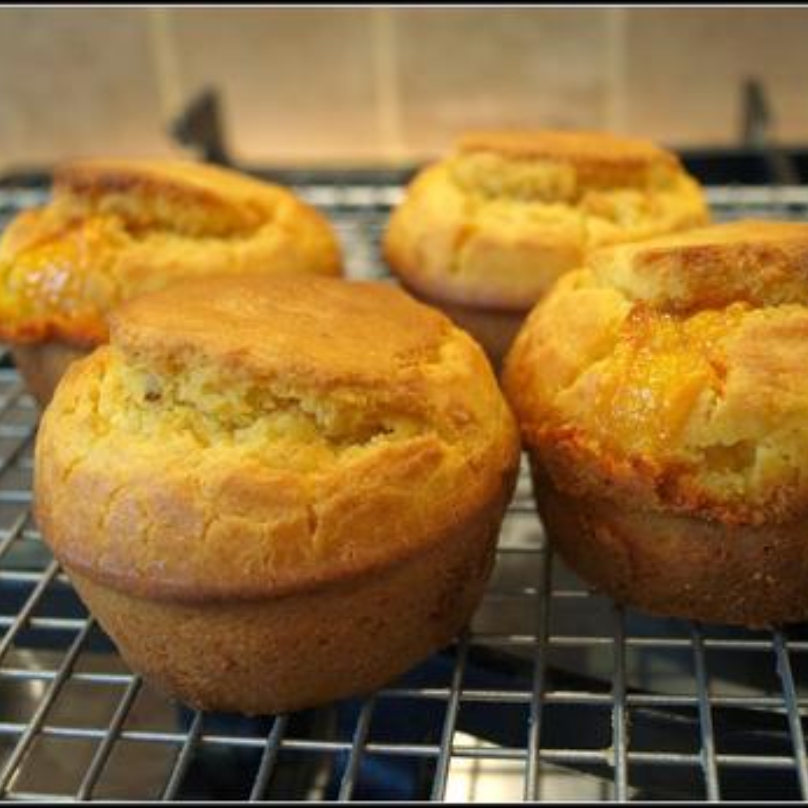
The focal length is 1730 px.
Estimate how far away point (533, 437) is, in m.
0.29
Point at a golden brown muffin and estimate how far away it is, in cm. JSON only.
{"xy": [279, 486], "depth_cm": 25.5}
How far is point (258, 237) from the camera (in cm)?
34.1
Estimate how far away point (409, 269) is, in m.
0.35
